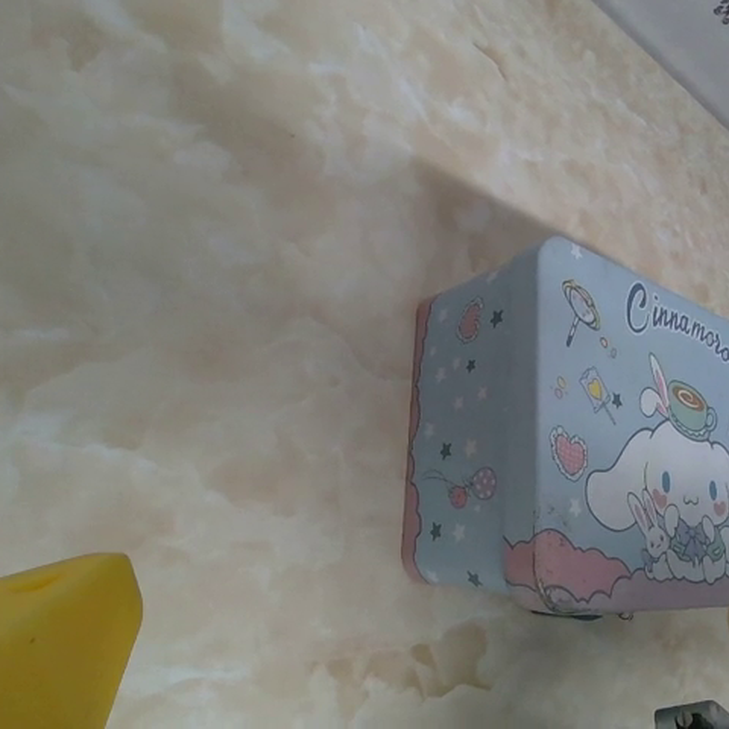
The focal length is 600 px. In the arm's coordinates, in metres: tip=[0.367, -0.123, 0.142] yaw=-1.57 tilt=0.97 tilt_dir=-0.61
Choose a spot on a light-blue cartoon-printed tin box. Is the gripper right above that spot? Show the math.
Light-blue cartoon-printed tin box: at (623, 410)
Where the gripper would land: (179, 563)
Offset right in the picture: about 0.127 m
Offset up in the picture: about 0.054 m
Picture right, in the arm's axes = (cos(yaw), sin(yaw)) = (cos(-1.57), sin(-1.57)) = (0.001, -1.000)
Picture up, in the arm's axes = (-sin(yaw), cos(yaw)) = (1.000, 0.001)
Move = offset right * picture right + offset up * picture up = 0.127 * (0.001, -1.000) + 0.054 * (1.000, 0.001) = (0.054, -0.127) m
Target = tip + move = (0.367, -0.123) + (0.054, -0.127) = (0.421, -0.250) m
Distance to move = sqrt(0.054^2 + (-0.127)^2) = 0.138 m
Lined up (within 0.02 m)? 0.138 >= 0.02, so no
